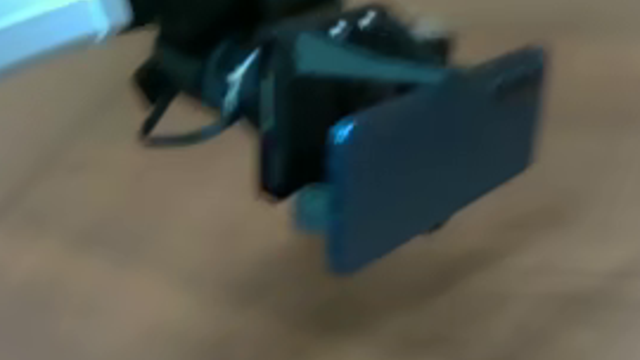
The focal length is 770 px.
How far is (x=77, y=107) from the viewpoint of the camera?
3.625 ft

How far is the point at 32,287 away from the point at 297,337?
38.3 centimetres

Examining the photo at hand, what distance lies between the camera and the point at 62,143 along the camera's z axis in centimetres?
109.5

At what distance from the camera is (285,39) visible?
37.9 centimetres

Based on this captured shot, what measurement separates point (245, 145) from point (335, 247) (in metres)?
0.541

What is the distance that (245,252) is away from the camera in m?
0.735

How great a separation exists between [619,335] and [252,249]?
1.153 ft

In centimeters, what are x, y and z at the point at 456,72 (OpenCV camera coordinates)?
(6.2, -4.9, 34.5)

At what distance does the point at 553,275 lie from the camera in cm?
55.1

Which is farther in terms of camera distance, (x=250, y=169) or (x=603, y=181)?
(x=250, y=169)

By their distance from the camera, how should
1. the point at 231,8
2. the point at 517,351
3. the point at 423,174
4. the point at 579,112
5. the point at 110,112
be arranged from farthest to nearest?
the point at 110,112 > the point at 579,112 > the point at 517,351 > the point at 231,8 > the point at 423,174

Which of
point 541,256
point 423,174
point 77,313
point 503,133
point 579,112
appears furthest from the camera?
point 77,313

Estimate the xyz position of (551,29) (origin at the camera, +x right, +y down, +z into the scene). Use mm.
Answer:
(232, -151, 754)

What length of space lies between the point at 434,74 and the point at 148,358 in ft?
1.482

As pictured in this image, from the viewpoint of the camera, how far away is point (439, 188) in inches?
14.36

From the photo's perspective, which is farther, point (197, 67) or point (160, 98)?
point (160, 98)

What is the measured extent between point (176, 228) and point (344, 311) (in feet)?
0.859

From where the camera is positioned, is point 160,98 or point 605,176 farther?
point 605,176

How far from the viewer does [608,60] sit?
686 millimetres

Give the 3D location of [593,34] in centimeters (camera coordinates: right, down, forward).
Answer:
(26.4, -14.0, 72.2)

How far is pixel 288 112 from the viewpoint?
0.394 metres

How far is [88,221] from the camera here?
2.990ft

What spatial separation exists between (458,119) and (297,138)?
92mm
